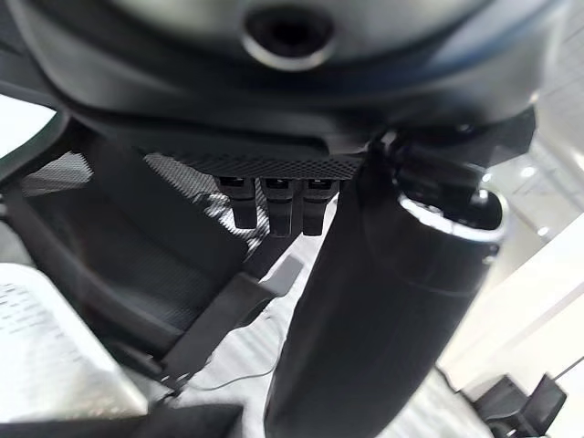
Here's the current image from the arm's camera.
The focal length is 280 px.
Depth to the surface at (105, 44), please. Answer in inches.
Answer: 1.7 in
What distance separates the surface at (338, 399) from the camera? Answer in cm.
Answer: 8.0 cm
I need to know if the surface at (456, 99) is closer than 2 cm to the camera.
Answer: Nope
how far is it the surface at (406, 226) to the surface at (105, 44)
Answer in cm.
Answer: 6.4 cm
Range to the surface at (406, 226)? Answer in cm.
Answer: 6.2 cm
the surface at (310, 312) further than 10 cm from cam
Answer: Nope
